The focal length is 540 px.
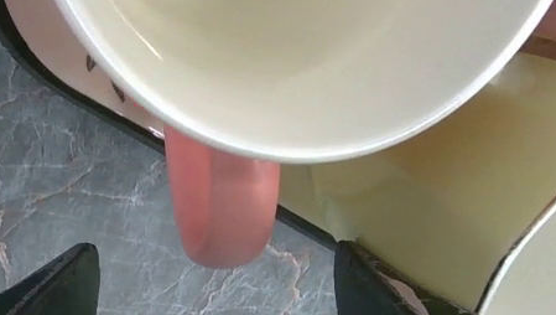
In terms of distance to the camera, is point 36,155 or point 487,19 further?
point 36,155

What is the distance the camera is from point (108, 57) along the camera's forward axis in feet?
0.24

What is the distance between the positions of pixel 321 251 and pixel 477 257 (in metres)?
0.13

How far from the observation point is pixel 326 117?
96 millimetres

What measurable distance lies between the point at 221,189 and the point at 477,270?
5.1 centimetres

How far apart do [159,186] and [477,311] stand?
126 millimetres

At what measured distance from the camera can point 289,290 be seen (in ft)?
0.76

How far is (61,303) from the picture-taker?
106 mm

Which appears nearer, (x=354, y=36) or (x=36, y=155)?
(x=354, y=36)

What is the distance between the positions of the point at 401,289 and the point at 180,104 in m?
0.06

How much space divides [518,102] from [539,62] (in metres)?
0.02

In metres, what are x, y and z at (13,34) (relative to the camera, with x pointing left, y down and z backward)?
(0.074, -0.035, -0.144)

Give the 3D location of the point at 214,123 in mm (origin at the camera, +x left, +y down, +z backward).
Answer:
(10, -5, -86)

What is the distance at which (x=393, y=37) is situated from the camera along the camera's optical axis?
0.11m

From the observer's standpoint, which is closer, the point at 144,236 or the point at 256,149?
the point at 256,149

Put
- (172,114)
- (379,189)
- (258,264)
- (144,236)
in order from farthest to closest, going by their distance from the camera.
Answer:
(258,264), (144,236), (379,189), (172,114)

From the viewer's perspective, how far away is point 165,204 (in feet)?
0.65

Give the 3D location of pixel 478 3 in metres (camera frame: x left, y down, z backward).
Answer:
(-0.034, -0.026, -0.096)

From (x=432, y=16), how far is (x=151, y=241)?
0.14 meters

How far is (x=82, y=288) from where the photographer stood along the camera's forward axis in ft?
0.40

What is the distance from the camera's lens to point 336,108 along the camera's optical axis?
3.87 inches

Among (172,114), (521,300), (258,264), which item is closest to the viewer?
(172,114)

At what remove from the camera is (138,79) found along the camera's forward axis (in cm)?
7.8
